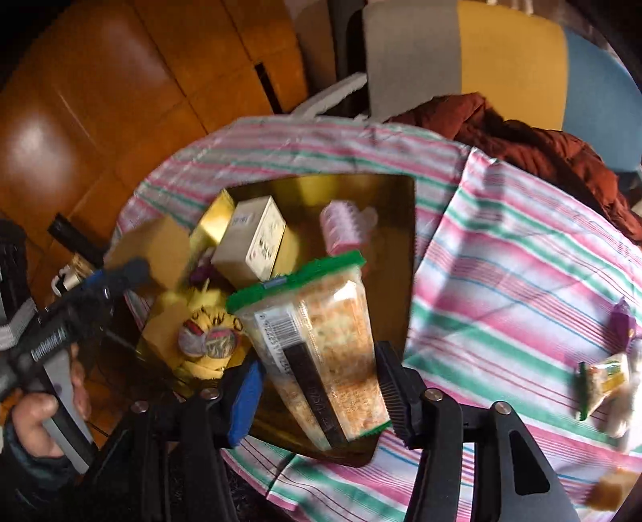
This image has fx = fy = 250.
Operator: What's the distance from my viewpoint to the point at column 269, row 191? (Unit: centimetres)
Robot: 32.6
Operator: Which object has the greater depth, the point at column 307, row 357 or the point at column 135, row 238?
Robot: point at column 135, row 238
Operator: Between the point at column 228, row 200 and the point at column 452, row 388, which is at greater depth?
Robot: point at column 228, row 200
